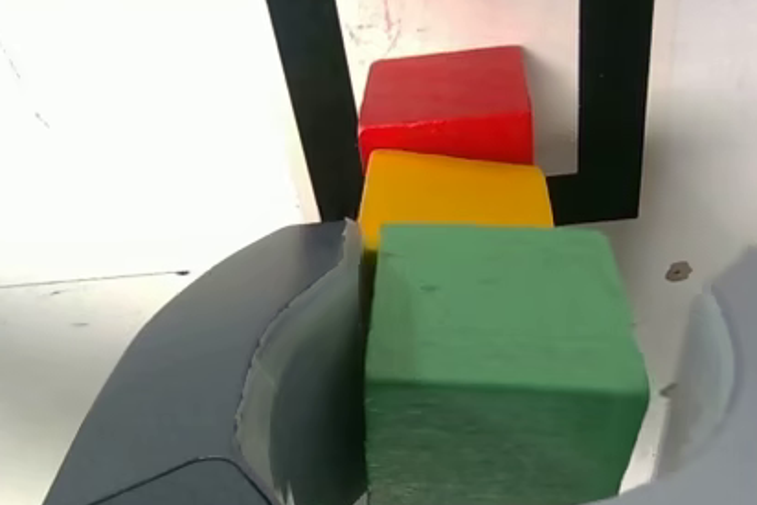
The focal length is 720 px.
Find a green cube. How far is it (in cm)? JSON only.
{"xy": [508, 381], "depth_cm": 10.1}
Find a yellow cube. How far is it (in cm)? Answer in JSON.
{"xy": [414, 188], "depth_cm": 15.9}
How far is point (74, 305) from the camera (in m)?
0.263
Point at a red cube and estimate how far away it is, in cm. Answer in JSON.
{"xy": [458, 105], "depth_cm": 16.6}
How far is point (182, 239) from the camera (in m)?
0.239
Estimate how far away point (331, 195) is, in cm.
22.2
